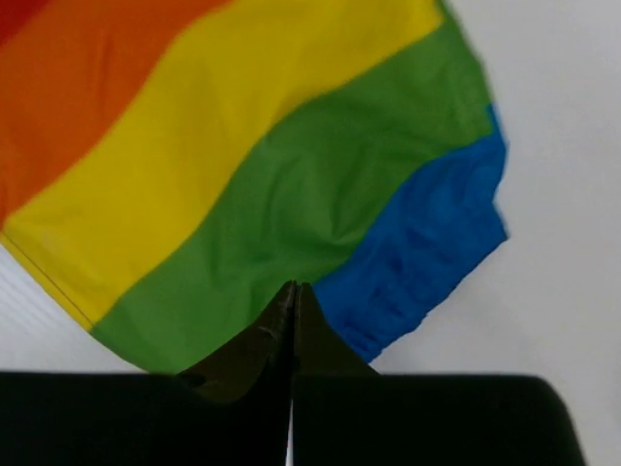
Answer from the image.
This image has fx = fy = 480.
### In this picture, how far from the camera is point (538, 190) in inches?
11.9 in

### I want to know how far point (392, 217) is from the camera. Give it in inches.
10.7 in

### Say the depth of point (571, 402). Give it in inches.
12.7 in

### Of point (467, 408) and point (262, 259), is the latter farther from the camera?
yes

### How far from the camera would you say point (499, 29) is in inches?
11.4 in

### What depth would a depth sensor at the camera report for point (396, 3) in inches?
10.6 in

